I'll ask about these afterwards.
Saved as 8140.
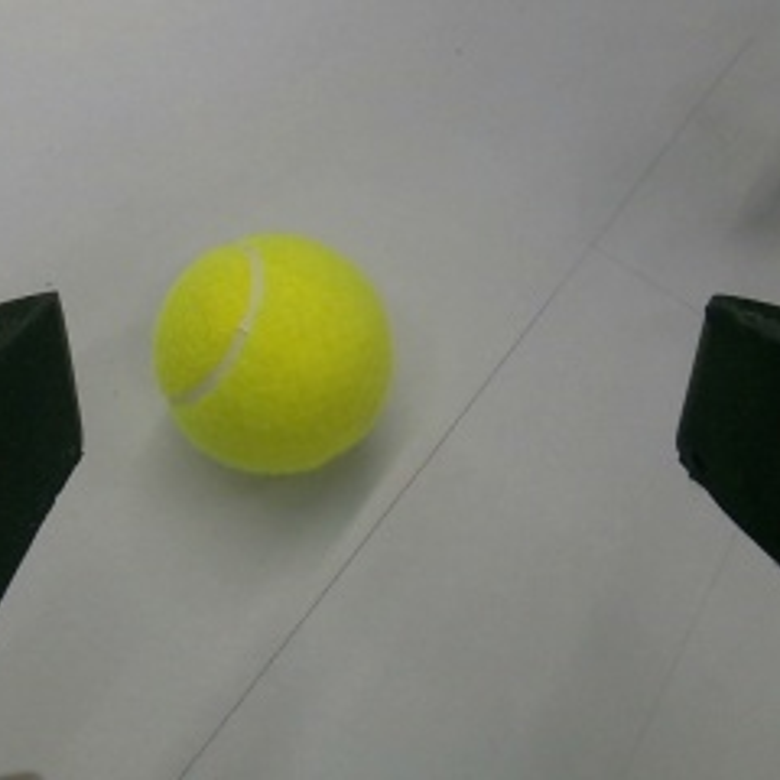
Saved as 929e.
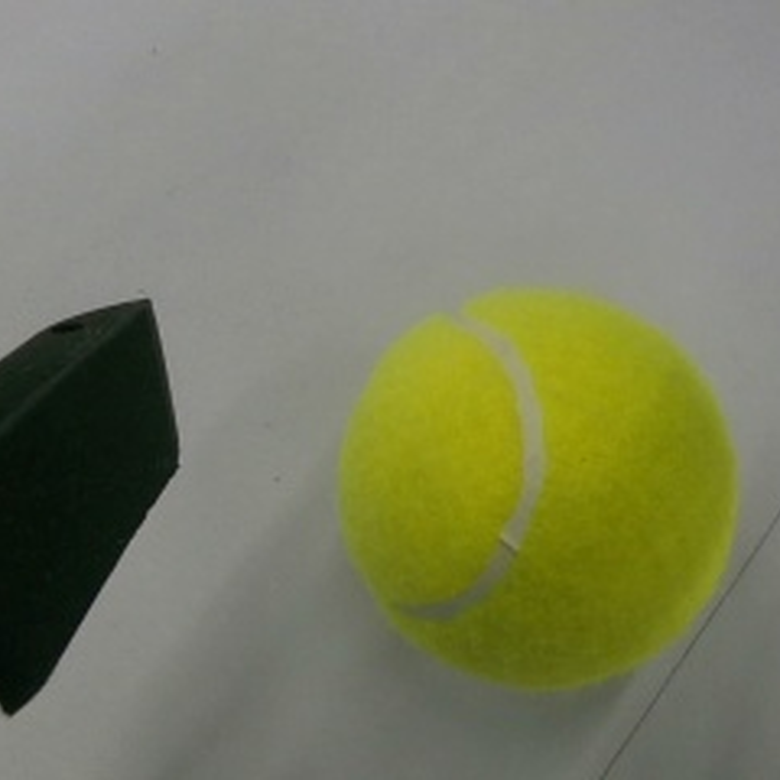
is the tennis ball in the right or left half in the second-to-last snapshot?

left

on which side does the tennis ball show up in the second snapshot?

right

